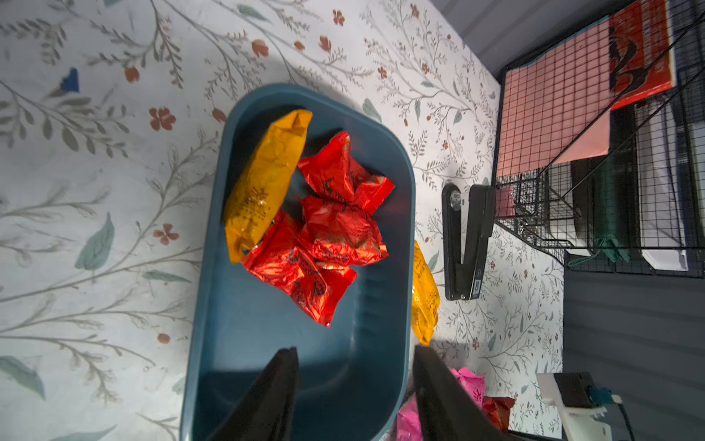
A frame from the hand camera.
For the orange-yellow foil tea bag seen at (255,199) to line up with the gripper, a person would need to move it in this view to the right.
Gripper direction (vertical, image) to get closer to the orange-yellow foil tea bag seen at (255,199): up.
As the camera sees it, getting the red sachet seen at (341,236) to the orange-yellow foil tea bag seen at (255,199) takes a move of 5.2 centimeters to the left, 2.5 centimeters up and 4.9 centimeters back.
